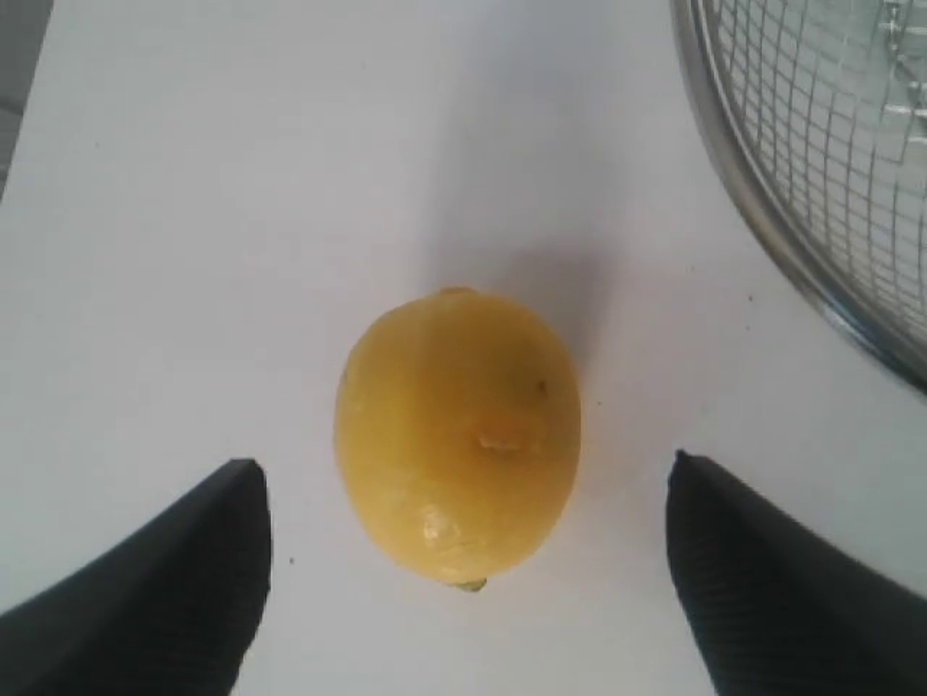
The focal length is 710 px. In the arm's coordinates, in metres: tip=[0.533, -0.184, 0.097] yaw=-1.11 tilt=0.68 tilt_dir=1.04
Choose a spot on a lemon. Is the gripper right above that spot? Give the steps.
Lemon: at (459, 432)
Going straight down, the gripper lands at: (535, 495)
Gap right in the picture ≈ -0.013 m
Gap up in the picture ≈ 0.013 m
Picture right, in the arm's axes = (cos(yaw), sin(yaw)) = (cos(-1.11), sin(-1.11)) = (0.445, -0.896)
Picture up, in the arm's axes = (-sin(yaw), cos(yaw)) = (0.896, 0.445)
Move = gap right * picture right + gap up * picture up = -0.013 * (0.445, -0.896) + 0.013 * (0.896, 0.445) = (0.006, 0.017) m
Target = tip + move = (0.533, -0.184) + (0.006, 0.017) = (0.539, -0.167) m
Length of the move = sqrt(0.006^2 + 0.017^2) = 0.018 m
Lined up (within 0.02 m)? 0.018 < 0.02, so yes
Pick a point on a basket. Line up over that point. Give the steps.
Basket: at (775, 239)
Going straight down, the gripper lands at: (535, 495)
Gap right in the picture ≈ 0.050 m
Gap up in the picture ≈ 0.046 m
Picture right, in the arm's axes = (cos(yaw), sin(yaw)) = (cos(-1.11), sin(-1.11)) = (0.445, -0.896)
Picture up, in the arm's axes = (-sin(yaw), cos(yaw)) = (0.896, 0.445)
Move = gap right * picture right + gap up * picture up = 0.050 * (0.445, -0.896) + 0.046 * (0.896, 0.445) = (0.063, -0.024) m
Target = tip + move = (0.533, -0.184) + (0.063, -0.024) = (0.596, -0.208) m
Length of the move = sqrt(0.063^2 + (-0.024)^2) = 0.067 m
Already lined up (within 0.02 m)? 0.067 >= 0.02, so no
